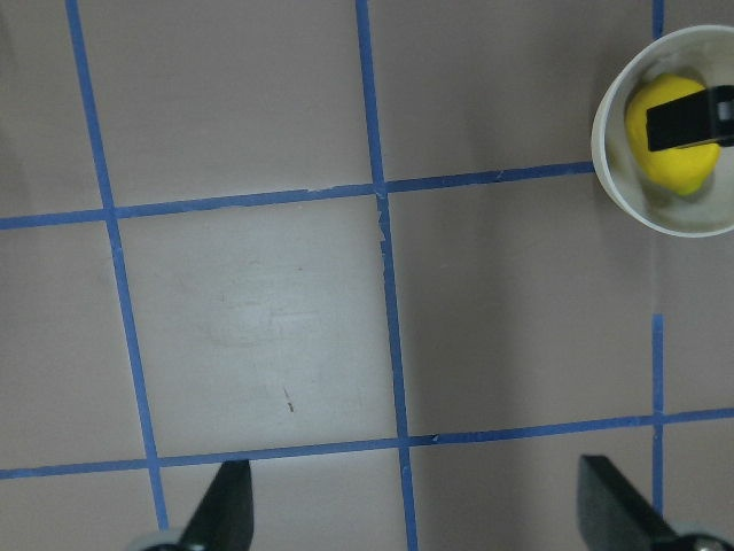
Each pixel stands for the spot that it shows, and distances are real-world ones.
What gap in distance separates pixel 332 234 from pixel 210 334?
147 mm

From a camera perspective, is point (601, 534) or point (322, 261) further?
point (322, 261)

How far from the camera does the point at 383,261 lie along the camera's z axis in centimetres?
47.9

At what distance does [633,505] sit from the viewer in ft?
0.382

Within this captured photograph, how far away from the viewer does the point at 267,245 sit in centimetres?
47.7

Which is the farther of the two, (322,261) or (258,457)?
(258,457)

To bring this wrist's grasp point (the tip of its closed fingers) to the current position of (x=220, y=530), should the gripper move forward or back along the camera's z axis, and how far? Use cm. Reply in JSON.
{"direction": "back", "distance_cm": 4.4}

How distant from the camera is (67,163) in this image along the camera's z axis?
0.466m

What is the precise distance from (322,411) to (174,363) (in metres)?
0.146

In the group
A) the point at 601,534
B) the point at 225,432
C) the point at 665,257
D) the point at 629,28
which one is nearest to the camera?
the point at 601,534

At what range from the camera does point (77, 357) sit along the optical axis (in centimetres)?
49.7

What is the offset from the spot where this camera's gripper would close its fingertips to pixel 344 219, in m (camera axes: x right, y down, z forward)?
(-0.035, -0.109, 0.313)

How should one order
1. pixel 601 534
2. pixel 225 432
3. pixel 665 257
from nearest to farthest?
1. pixel 601 534
2. pixel 665 257
3. pixel 225 432

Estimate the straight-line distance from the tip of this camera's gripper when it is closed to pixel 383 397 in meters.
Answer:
0.346

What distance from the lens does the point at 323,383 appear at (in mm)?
500

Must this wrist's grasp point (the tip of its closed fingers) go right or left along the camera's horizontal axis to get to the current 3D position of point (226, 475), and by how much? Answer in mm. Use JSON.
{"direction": "left", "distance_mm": 49}

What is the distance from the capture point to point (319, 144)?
46.1 centimetres

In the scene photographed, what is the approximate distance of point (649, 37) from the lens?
1.466ft

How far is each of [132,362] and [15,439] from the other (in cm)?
14.3

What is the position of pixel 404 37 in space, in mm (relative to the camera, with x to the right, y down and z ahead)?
(29, -201, 445)

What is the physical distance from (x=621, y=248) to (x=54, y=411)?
549mm

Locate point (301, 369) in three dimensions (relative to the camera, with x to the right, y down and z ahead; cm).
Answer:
(-6.5, 8.6, 49.8)

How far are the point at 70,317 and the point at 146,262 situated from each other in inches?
3.55

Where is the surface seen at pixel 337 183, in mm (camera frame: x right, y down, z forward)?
(-28, -83, 467)

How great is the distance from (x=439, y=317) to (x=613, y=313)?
0.158 meters

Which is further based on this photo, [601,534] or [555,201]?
[555,201]

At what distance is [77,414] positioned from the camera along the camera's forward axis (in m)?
0.507
